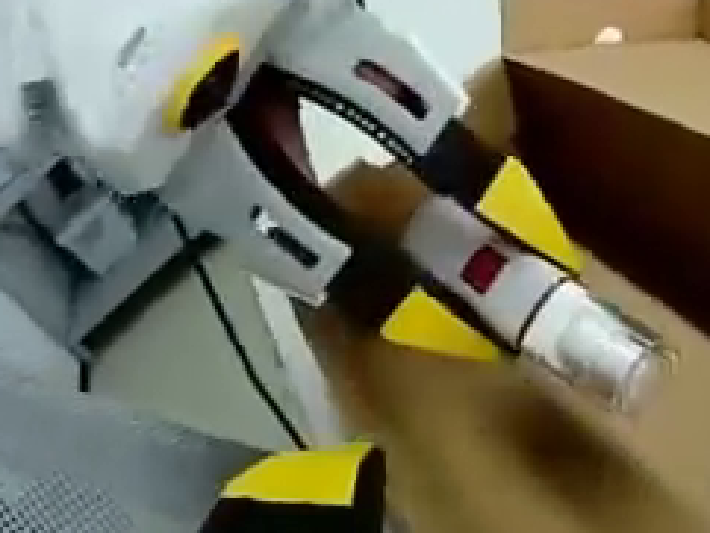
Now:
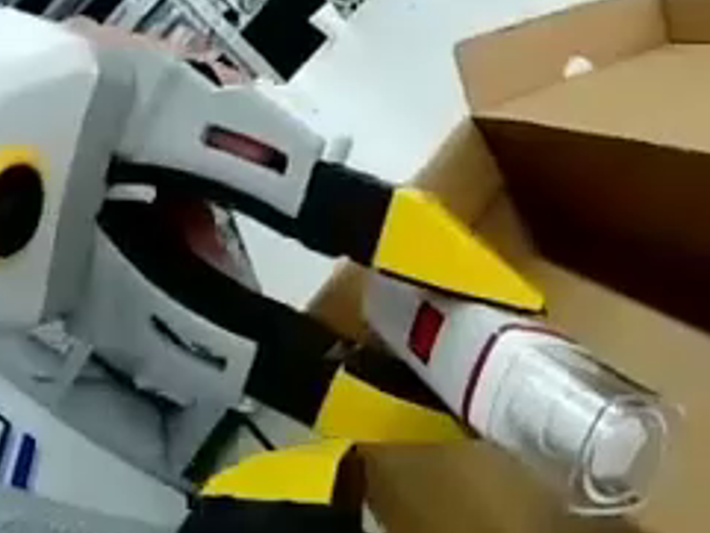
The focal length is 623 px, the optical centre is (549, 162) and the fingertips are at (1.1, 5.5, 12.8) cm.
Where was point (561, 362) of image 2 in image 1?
[610, 315]
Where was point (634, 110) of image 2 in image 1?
[666, 91]
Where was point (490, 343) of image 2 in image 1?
[549, 291]
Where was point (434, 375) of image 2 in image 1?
[489, 306]
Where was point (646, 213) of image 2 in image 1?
[659, 190]
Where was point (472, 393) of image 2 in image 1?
[528, 328]
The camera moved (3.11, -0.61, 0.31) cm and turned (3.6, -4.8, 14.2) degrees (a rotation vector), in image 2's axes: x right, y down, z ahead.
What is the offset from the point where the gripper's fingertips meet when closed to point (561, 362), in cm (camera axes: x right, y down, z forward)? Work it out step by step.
In image 1: (610, 315)
Lens distortion: small
With the camera's turn undone = (610, 315) rotated by (-3.6, 4.8, -14.2) degrees = (706, 332)
Disparity in x = 706 - 561 = 145 px
Pixels from centre = 706 - 549 = 157 px
Depth = (focal length * move right - pixels from centre * move ahead) / disparity = (623 * 3.11 - 157 * 0.31) / 145 = (1937.53 - 48.67) / 145 = 1888.86 / 145 = 13.0 cm
Right of the camera = (x - centre x) * depth / focal length = (561 - 549) * 13.0 / 623 = 0.3 cm
Down from the camera = (y - centre y) * depth / focal length = (362 - 162) * 13.0 / 623 = 4.2 cm
From the fingertips = (right, down, depth) - fingertips = (0.3, 4.2, 13.0) - (1.1, 5.5, 12.8) = (-0.8, -1.3, 0.2) cm
Between the fingers? maybe
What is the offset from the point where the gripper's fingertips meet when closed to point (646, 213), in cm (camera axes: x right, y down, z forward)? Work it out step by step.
In image 1: (659, 190)
Lens distortion: small
With the camera's turn undone = (659, 190) rotated by (-3.6, 4.8, -14.2) degrees = (722, 195)
Disparity in x = 722 - 646 = 76 px
Pixels from centre = 722 - 549 = 173 px
Depth = (focal length * move right - pixels from centre * move ahead) / disparity = (623 * 3.11 - 173 * 0.31) / 76 = (1937.53 - 53.63) / 76 = 1883.9 / 76 = 24.8 cm
Right of the camera = (x - centre x) * depth / focal length = (646 - 549) * 24.8 / 623 = 3.9 cm
Down from the camera = (y - centre y) * depth / focal length = (213 - 162) * 24.8 / 623 = 2.0 cm
From the fingertips = (right, down, depth) - fingertips = (3.9, 2.0, 24.8) - (1.1, 5.5, 12.8) = (2.8, -3.5, 12.0) cm
Between the fingers? no
